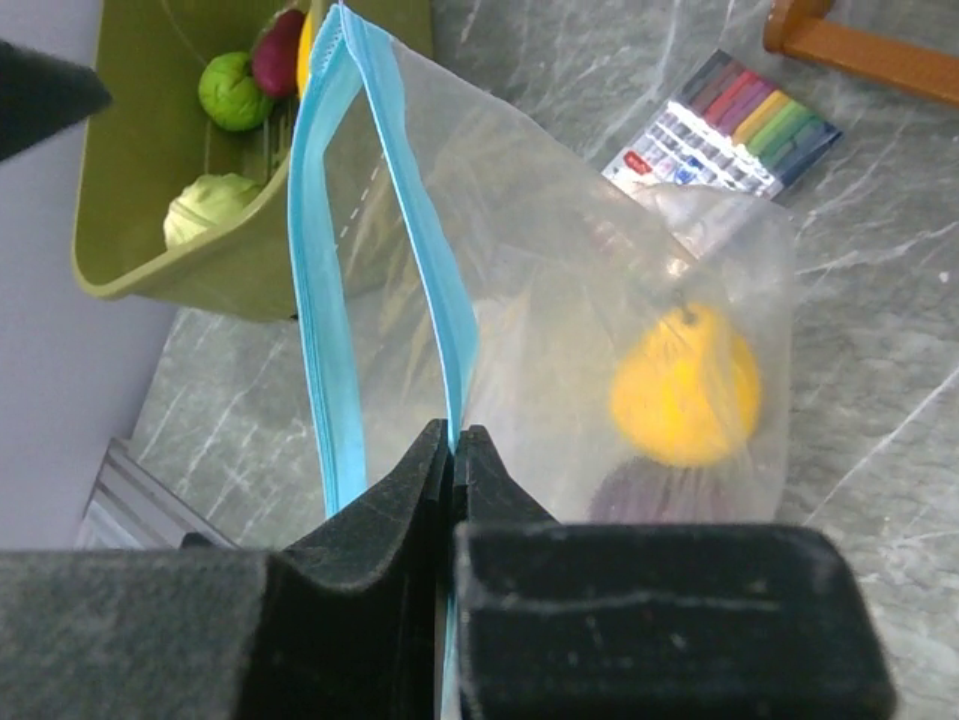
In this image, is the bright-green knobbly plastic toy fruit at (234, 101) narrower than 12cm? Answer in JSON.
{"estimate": true}
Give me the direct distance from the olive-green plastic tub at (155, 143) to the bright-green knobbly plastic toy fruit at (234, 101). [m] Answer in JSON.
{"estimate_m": 0.082}
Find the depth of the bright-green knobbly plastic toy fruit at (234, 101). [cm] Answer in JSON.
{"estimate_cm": 60.5}
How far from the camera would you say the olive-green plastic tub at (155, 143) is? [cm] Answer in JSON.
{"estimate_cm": 58.2}
